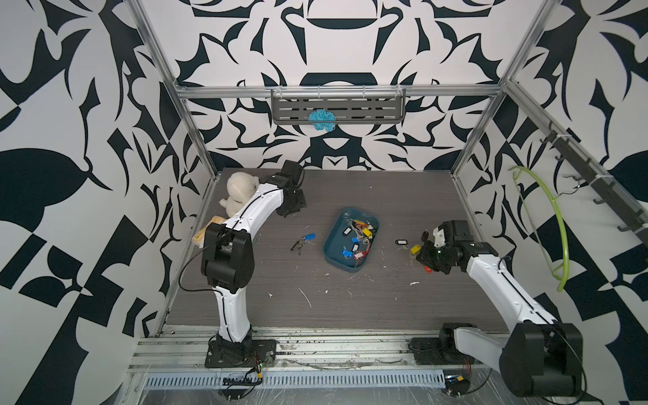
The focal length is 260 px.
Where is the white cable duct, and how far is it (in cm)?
(271, 379), 71.6 cm
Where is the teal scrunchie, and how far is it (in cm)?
(323, 119), 92.4 cm
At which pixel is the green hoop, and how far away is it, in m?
(548, 194), 0.711 m
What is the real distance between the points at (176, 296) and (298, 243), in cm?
44.6
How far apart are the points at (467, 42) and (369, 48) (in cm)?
32.0
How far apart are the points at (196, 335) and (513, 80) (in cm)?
135.9
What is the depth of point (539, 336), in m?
0.405
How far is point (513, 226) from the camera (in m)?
0.910
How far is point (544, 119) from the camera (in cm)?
75.1
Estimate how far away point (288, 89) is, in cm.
95.3
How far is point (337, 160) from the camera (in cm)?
122.1
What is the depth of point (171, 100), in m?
0.940
